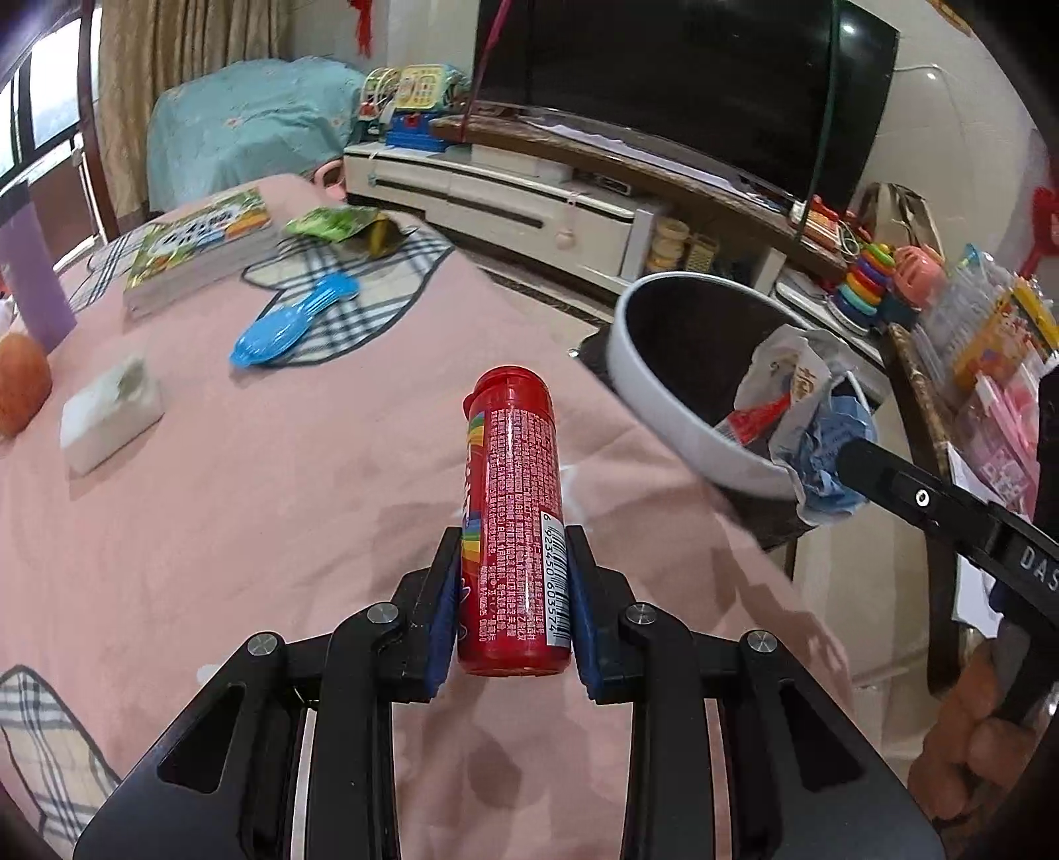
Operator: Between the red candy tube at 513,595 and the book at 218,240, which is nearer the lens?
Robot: The red candy tube.
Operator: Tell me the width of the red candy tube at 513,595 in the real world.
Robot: About 2.5 centimetres.
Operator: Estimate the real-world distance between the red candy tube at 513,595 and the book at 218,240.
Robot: About 38.5 centimetres.
